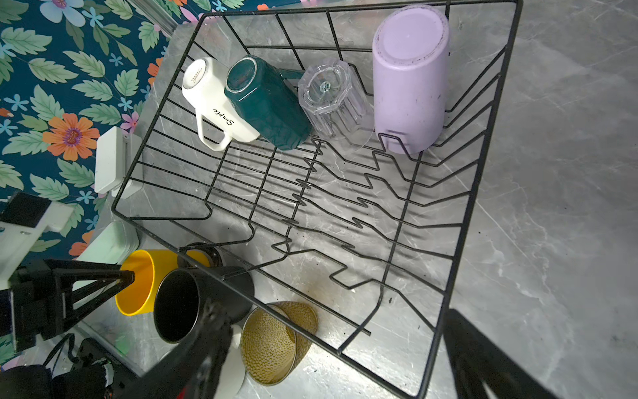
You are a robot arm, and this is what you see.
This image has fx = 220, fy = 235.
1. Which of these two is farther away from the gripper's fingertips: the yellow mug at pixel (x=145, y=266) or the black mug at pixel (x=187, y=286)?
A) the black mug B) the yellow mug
B) the yellow mug
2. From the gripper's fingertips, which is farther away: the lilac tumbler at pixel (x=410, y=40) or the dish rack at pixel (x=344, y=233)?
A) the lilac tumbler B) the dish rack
B) the dish rack
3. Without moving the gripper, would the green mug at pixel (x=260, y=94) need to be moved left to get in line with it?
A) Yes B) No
B) No
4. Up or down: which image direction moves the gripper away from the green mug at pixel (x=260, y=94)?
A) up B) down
B) down
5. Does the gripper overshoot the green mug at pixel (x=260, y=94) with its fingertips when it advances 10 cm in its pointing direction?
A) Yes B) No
B) No
